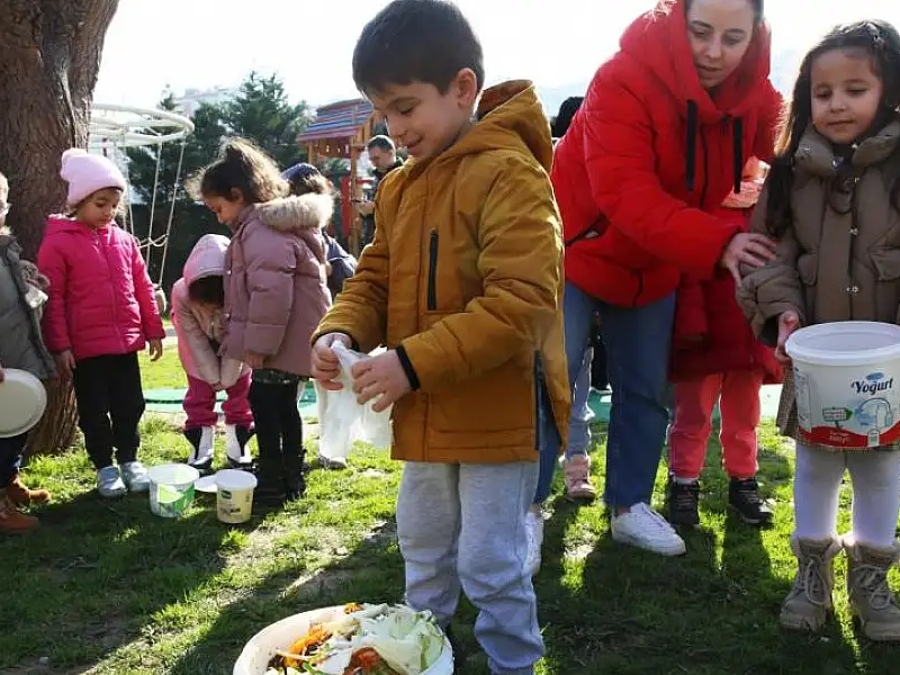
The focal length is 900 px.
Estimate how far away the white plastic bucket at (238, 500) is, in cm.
373.8
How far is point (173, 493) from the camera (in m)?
3.891
